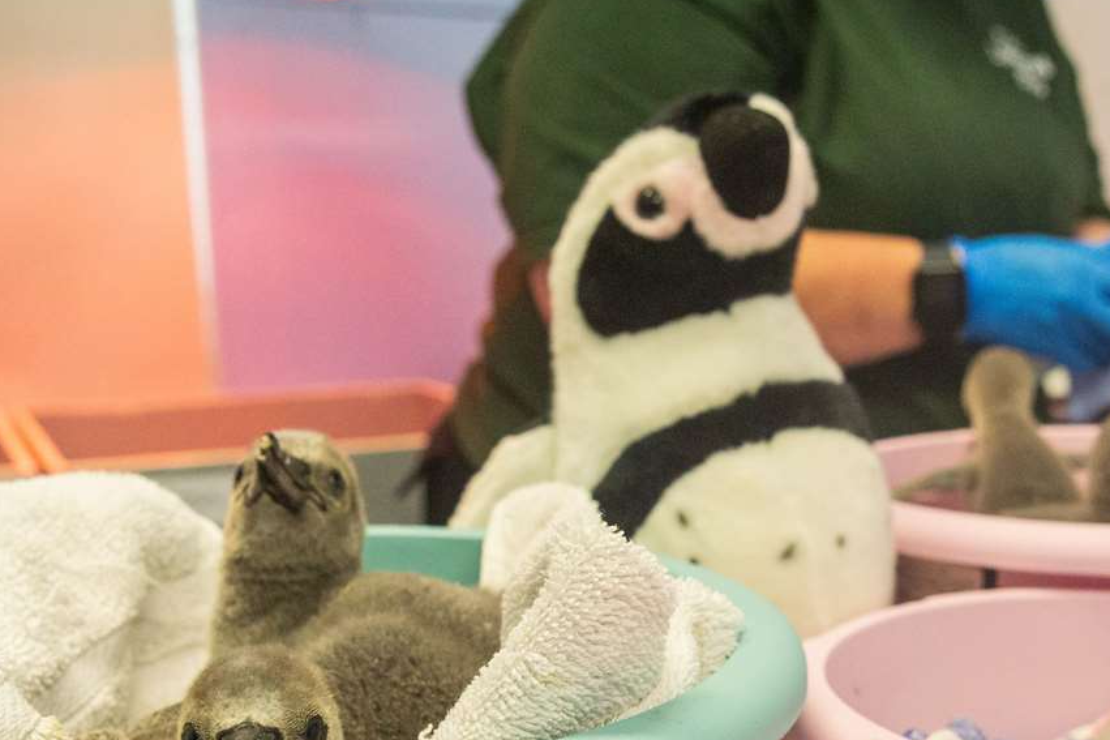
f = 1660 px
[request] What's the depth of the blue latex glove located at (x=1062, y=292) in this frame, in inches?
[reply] About 39.1 inches.
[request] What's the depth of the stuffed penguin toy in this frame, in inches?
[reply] About 27.4 inches.
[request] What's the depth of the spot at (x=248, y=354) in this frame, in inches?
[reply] About 55.9 inches.
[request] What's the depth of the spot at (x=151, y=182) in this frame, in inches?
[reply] About 46.5 inches.
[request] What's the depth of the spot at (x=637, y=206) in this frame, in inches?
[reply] About 26.2 inches.
